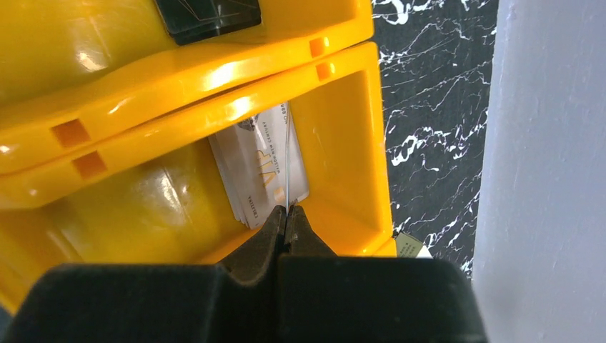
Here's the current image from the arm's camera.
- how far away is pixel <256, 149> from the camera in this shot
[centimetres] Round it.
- 20 centimetres
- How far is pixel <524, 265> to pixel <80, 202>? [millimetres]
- 594 millimetres
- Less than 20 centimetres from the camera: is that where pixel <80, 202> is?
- Yes
